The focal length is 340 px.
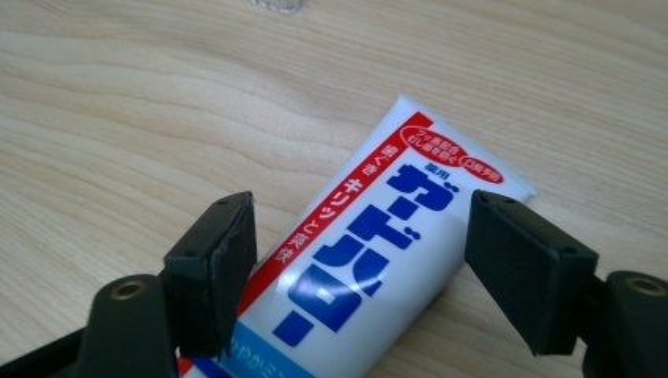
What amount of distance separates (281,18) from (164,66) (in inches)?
2.40

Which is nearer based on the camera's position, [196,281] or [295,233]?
[196,281]

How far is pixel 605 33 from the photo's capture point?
150 mm

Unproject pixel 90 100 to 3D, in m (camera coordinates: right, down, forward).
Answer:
(-0.114, -0.043, 0.160)

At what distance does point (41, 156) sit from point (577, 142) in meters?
0.228

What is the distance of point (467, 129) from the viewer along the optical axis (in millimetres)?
140

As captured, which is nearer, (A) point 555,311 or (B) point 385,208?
(A) point 555,311

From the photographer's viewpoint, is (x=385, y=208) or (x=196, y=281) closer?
(x=196, y=281)

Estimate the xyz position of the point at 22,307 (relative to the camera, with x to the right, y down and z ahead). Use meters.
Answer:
(-0.119, 0.045, 0.130)

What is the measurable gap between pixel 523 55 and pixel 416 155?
0.086m

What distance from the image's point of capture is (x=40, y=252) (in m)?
0.137

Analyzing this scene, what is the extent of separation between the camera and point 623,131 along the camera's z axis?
134 mm

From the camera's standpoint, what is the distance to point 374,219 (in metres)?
0.099

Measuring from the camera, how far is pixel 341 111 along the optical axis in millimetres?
147

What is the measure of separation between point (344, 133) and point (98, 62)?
0.424 feet

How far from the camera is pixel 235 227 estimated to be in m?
0.079

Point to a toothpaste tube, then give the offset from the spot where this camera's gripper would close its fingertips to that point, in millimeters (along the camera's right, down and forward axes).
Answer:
[371,260], offset (3, 14, -5)

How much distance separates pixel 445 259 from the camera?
98 millimetres
